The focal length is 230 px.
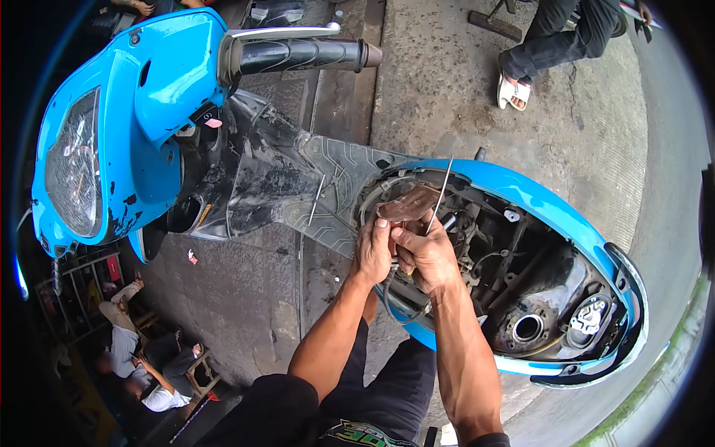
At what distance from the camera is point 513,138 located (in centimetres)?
87.0

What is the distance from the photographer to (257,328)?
124.8cm

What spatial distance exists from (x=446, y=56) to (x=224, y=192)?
1082 millimetres

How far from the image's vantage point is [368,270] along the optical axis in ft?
1.11

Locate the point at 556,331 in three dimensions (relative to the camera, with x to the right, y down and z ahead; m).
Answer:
(0.384, 0.223, 0.309)

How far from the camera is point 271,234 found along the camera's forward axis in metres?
1.11

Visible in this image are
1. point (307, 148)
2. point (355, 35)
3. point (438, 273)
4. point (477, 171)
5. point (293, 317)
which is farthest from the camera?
point (293, 317)

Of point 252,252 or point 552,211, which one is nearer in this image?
point 552,211

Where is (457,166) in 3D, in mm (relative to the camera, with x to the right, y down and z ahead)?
(181, -114, 437)

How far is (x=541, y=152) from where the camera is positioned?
85.2 centimetres

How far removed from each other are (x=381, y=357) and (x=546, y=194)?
1217mm

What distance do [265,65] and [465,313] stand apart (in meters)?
0.36

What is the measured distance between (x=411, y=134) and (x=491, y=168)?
2.046 ft

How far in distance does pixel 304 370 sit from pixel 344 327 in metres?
0.10

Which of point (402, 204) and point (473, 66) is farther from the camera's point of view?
point (473, 66)

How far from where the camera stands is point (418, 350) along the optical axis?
0.61m

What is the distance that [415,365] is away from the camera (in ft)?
1.81

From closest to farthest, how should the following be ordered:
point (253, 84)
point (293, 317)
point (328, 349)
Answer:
1. point (328, 349)
2. point (253, 84)
3. point (293, 317)

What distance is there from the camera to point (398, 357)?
0.61m

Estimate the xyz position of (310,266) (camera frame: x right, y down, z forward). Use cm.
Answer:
(-29.6, 22.4, 113.9)

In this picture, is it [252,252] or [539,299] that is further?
[252,252]

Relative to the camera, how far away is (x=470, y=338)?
0.884 feet

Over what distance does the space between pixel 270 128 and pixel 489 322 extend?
74.4 cm
